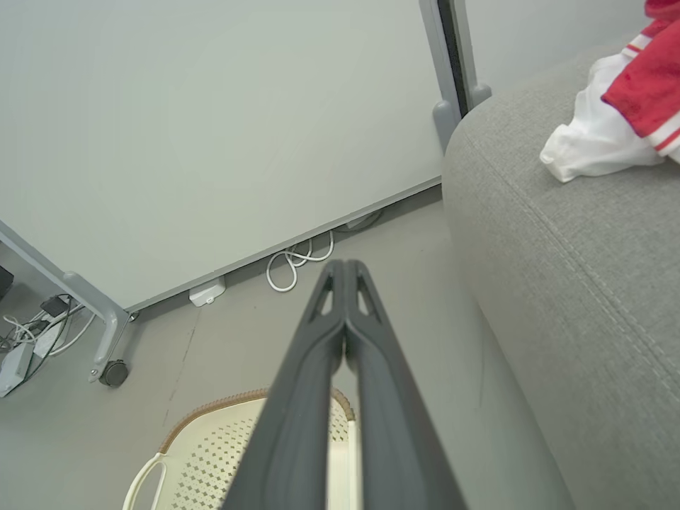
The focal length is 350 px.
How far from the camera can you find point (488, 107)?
0.387 m

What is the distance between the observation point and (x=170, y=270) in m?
0.880

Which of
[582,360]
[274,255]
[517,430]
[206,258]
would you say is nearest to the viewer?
[582,360]

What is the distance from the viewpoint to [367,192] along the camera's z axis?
80.0 cm

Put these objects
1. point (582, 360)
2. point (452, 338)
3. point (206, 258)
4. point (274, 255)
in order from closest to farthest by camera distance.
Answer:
1. point (582, 360)
2. point (452, 338)
3. point (206, 258)
4. point (274, 255)

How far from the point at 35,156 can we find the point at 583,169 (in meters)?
0.883

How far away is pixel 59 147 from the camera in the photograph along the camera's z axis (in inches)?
25.80

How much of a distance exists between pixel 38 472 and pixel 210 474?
56.9 centimetres

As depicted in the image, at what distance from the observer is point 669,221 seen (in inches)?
7.41

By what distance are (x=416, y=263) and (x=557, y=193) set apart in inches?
19.55

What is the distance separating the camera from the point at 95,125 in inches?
25.12

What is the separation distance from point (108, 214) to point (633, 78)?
35.00 inches

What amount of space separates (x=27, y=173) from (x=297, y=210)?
544 mm

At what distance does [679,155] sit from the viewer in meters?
0.188

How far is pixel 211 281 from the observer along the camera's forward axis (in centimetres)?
95.1

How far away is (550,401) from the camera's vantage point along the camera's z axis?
26.4cm

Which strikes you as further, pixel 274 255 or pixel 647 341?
pixel 274 255

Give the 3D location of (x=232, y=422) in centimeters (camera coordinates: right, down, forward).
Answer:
(-15.8, 24.6, 50.8)

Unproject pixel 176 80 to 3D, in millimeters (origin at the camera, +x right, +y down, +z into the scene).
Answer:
(-289, -309, 607)

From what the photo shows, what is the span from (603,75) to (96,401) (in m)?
1.118

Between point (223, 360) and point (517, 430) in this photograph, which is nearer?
point (517, 430)

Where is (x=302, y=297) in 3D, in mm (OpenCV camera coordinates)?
(-90, 100, 812)

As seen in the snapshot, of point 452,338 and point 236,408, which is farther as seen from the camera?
point 452,338
